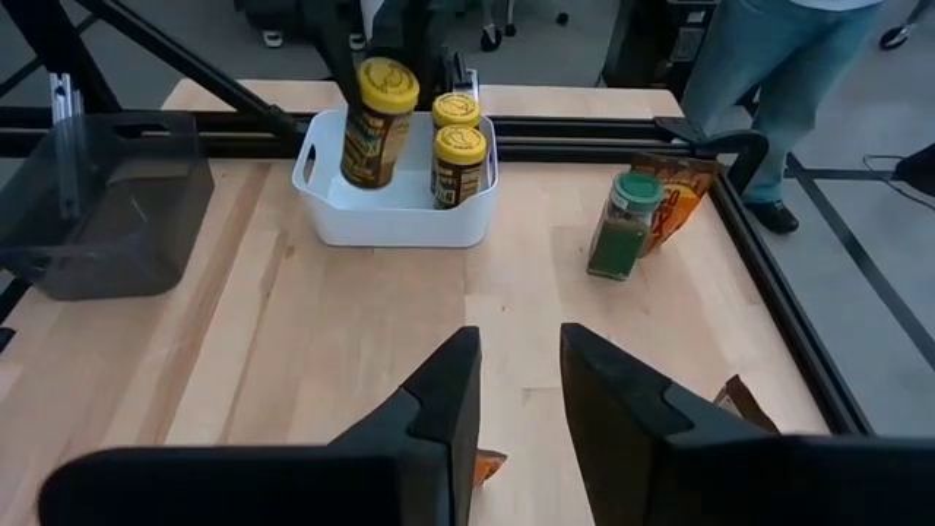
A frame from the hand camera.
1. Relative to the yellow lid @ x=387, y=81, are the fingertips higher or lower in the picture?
lower
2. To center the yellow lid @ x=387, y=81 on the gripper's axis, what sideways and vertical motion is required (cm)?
7.2 cm to the left, 6.0 cm up
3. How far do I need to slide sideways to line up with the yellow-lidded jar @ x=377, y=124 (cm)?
8.2 cm to the left
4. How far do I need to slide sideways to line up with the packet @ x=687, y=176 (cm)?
19.0 cm to the right
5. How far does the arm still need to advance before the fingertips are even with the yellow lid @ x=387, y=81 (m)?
0.282 m
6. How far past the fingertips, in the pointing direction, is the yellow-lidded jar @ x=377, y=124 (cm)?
28.4 cm
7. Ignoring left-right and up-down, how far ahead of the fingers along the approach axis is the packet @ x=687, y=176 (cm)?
34.1 cm
